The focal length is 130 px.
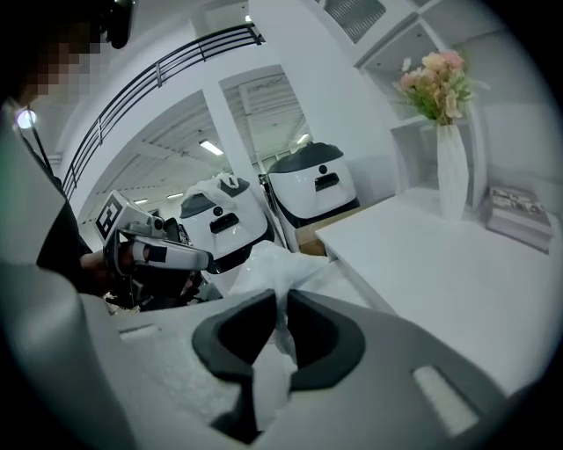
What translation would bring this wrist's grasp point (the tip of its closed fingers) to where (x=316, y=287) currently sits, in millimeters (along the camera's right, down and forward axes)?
(127, 175, 335)

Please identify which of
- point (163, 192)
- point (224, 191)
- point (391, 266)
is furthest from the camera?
point (163, 192)

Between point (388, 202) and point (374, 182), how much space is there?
539 millimetres

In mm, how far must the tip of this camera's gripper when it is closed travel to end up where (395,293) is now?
184

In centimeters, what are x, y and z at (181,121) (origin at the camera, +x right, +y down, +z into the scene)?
(-173.4, -176.5, 159.6)

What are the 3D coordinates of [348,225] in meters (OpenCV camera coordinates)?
(0.199, 0.003, 0.375)

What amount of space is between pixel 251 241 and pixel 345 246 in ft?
2.047

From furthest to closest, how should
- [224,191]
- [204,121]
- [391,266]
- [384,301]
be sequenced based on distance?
[204,121], [224,191], [391,266], [384,301]

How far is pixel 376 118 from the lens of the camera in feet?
1.802

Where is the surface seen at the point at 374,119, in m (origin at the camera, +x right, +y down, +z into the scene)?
(0.540, -0.623, 0.565)

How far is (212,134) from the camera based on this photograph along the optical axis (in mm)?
2477

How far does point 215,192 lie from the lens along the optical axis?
0.672 m

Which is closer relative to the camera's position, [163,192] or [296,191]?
[296,191]

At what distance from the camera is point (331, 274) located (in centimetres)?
43.6

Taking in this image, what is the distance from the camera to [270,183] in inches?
38.55

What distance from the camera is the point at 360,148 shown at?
31.72 inches

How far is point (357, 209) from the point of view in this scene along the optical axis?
24.85 inches

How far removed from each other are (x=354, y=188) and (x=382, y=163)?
0.247 m

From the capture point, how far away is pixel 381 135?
58.4 cm

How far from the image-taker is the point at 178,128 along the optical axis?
5.581 ft

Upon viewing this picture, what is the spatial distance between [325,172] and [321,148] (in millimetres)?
157

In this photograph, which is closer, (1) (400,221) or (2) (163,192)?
(1) (400,221)

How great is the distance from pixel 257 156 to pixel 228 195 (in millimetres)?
3754

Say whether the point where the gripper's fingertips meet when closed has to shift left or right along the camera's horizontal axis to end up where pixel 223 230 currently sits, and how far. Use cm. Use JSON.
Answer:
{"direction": "left", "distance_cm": 35.0}

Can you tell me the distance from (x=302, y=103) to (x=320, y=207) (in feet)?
4.416

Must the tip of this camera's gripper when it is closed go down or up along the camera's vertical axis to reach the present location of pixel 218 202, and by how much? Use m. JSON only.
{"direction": "up", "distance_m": 0.174}

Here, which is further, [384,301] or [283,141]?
[283,141]
